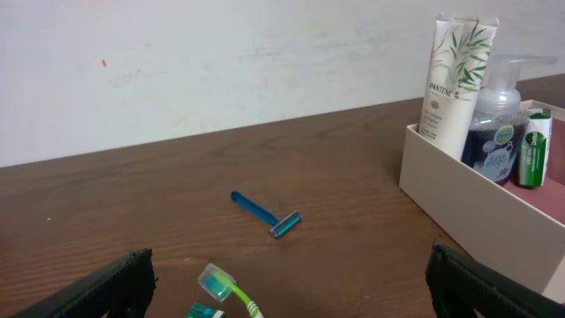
**Question:** How far is the fingertip position from the blue razor?
**Answer:** ~24.5 cm

**Question:** Measure how far the white shampoo tube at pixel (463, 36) sits above or below the gripper's centerline in the wrist view.
**Answer:** Up by 5.9 cm

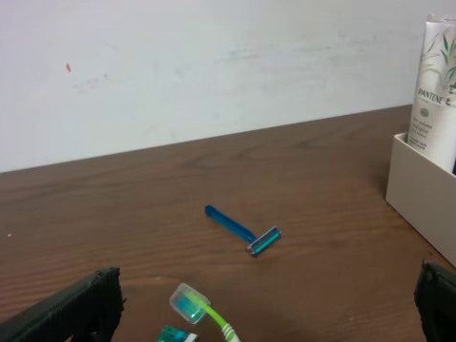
**Question:** How far is the fingertip position from the blue razor?
**Answer:** ~24.6 cm

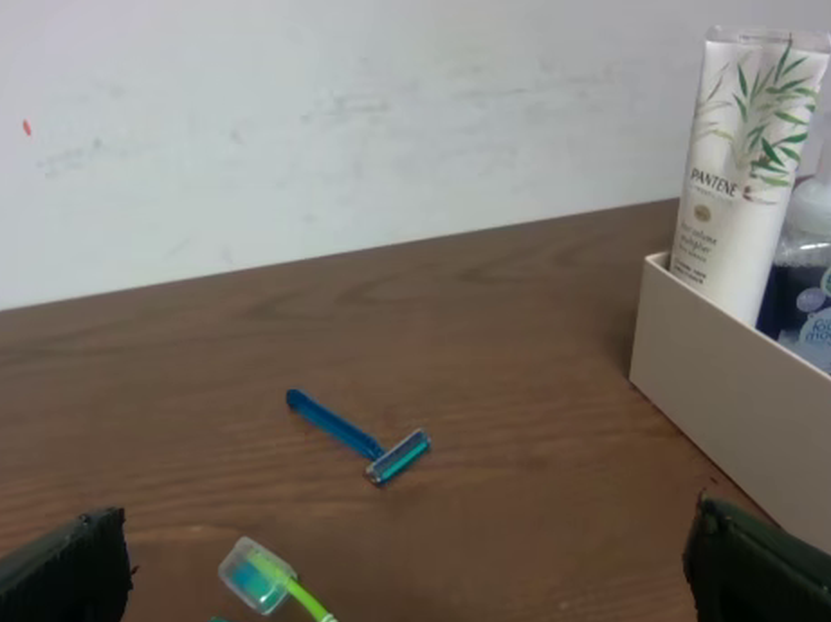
**Question:** How far is the fingertip position from the white shampoo tube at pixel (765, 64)?
**Answer:** ~27.9 cm

